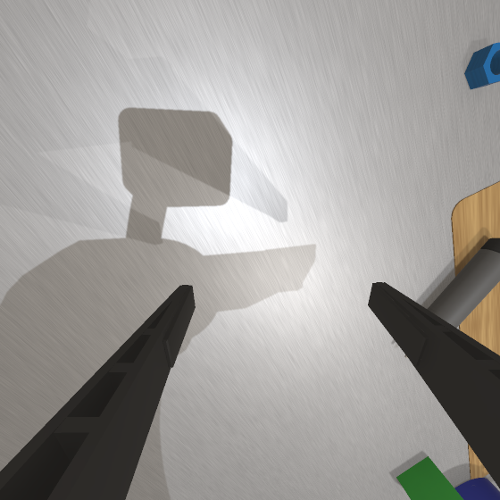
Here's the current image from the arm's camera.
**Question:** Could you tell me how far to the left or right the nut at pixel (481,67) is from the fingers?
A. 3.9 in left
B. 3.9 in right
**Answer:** B

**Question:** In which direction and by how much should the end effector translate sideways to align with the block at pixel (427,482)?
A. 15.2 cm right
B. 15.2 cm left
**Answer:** A

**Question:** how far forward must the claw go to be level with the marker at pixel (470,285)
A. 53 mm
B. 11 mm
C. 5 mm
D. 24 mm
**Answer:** A

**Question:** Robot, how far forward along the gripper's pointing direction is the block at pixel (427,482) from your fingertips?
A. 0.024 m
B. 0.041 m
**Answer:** B

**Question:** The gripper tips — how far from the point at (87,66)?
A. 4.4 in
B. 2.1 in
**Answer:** A

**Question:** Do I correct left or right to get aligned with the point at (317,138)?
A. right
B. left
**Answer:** A

